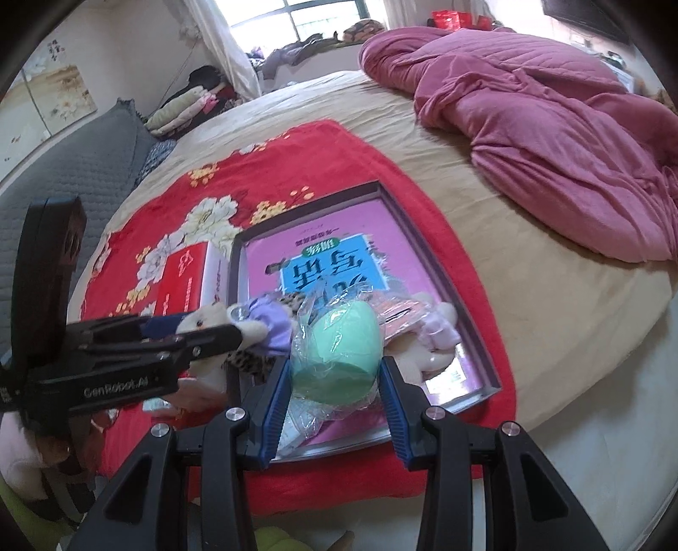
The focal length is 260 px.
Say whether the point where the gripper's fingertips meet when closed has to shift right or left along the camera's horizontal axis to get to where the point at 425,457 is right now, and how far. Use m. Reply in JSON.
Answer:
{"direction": "right", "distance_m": 0.025}

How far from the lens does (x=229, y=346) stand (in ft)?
0.516

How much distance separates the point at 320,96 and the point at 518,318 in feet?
3.737

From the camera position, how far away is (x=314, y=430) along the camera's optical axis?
19.7 cm

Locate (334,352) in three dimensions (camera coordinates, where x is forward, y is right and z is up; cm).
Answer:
(11.6, -0.1, -2.5)

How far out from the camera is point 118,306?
1.359 ft

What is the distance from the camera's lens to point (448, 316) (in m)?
0.213

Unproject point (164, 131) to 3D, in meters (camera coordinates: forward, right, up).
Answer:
(1.304, -1.257, 1.210)

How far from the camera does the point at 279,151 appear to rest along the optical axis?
0.548 m

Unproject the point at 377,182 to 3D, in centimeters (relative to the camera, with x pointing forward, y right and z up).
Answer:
(33.7, 5.8, 15.9)

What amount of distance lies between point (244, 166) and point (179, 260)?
40.0 cm

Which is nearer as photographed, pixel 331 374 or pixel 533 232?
pixel 331 374

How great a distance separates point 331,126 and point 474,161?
381 mm

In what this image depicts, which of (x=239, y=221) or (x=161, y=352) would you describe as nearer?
(x=161, y=352)

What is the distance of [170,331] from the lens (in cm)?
17.6

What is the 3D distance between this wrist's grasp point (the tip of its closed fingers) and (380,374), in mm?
23

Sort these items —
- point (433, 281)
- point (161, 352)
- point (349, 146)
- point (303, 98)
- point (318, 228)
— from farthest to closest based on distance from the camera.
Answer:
point (303, 98)
point (349, 146)
point (318, 228)
point (433, 281)
point (161, 352)

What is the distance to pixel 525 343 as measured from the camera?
0.670 feet

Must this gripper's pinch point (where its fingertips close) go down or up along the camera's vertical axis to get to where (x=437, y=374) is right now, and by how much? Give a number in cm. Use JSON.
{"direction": "down", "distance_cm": 3.2}

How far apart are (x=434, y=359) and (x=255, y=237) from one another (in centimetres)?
29.4

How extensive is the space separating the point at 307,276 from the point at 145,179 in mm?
1303

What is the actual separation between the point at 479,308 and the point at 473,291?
2.0 cm

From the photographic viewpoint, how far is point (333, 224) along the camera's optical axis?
13.71 inches

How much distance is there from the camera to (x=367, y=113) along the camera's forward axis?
0.614 m

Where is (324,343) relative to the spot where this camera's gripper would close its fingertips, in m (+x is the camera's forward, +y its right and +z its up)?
(-0.010, -0.006, 0.015)

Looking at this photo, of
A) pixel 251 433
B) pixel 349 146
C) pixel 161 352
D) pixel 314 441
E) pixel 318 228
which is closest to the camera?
pixel 251 433

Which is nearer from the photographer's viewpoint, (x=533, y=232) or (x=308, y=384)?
(x=308, y=384)
